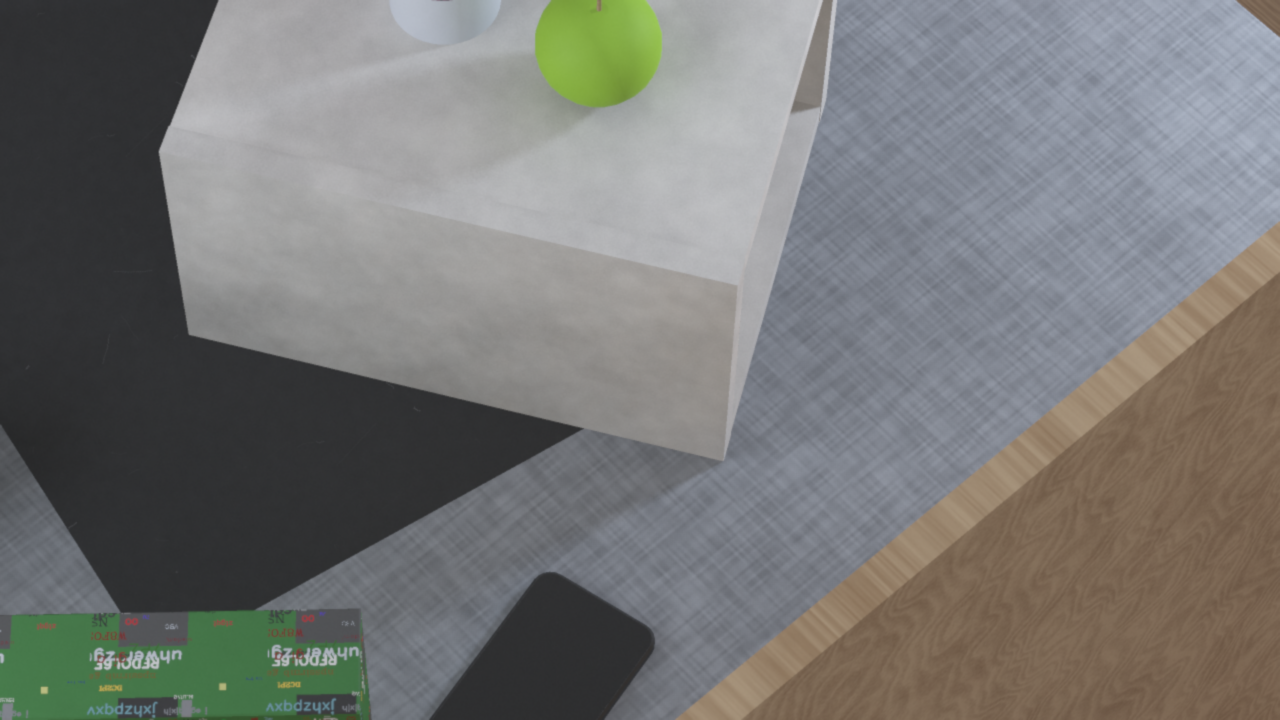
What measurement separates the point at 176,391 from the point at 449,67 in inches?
10.28

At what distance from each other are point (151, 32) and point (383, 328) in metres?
0.285

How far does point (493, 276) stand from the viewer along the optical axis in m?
2.010

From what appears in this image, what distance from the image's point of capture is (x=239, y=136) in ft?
6.545

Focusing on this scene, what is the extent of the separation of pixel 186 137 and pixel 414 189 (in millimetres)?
124

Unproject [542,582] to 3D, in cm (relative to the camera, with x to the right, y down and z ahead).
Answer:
(-5.3, 12.1, 206.9)

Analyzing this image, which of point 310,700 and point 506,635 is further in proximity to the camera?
point 506,635

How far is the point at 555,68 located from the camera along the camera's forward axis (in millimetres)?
1972

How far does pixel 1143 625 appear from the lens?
7.052 feet

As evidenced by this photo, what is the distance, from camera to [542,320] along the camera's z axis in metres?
2.036

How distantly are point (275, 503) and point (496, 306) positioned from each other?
0.578 ft

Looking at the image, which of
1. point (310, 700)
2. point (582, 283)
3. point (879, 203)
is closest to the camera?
point (310, 700)

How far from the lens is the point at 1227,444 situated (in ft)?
6.586

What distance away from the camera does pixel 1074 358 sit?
2.156 m

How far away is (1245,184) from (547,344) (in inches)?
17.48

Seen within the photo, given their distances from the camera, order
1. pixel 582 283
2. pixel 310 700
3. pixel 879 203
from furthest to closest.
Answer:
pixel 879 203 → pixel 582 283 → pixel 310 700

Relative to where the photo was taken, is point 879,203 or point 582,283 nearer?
point 582,283

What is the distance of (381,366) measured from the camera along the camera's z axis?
6.975 ft

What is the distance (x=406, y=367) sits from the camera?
6.954ft

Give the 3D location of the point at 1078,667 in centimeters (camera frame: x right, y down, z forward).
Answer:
(24.3, 17.1, 210.9)

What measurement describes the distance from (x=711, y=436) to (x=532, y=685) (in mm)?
174

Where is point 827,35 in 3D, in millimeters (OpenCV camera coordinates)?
(106, -184, 2156)
